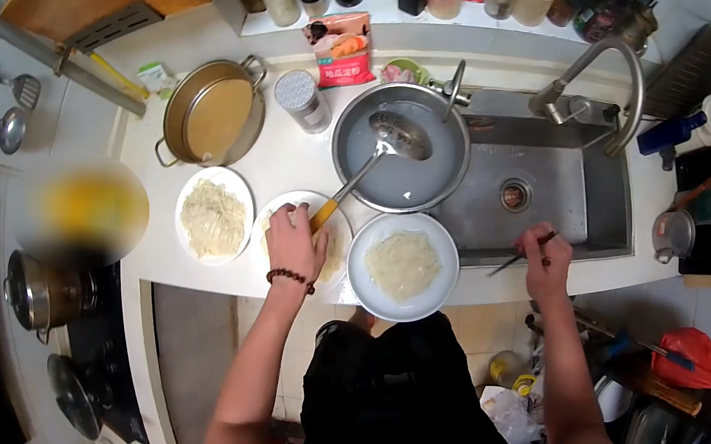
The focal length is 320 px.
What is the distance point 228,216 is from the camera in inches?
28.78

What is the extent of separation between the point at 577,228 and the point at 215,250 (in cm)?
104.7

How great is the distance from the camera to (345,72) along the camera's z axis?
0.679 m

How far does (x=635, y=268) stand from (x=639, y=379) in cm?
31.1

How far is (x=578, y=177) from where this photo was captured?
0.843 meters

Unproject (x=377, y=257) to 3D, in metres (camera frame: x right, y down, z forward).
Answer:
(0.046, 0.075, 0.683)

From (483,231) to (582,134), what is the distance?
1.470ft

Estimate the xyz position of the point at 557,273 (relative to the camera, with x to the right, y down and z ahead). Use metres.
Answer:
(0.266, 0.075, 0.361)

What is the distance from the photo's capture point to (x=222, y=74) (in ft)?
2.327

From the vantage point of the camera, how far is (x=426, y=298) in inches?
25.67

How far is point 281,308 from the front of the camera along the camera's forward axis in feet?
1.475

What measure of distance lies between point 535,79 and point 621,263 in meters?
0.551

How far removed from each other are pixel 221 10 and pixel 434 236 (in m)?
0.689

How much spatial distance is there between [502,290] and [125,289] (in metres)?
1.082

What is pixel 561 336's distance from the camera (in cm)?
35.9

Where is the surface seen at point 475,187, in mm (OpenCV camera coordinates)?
(365, -104, 924)

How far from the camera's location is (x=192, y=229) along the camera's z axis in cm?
72.0

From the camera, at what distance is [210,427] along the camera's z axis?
324 mm
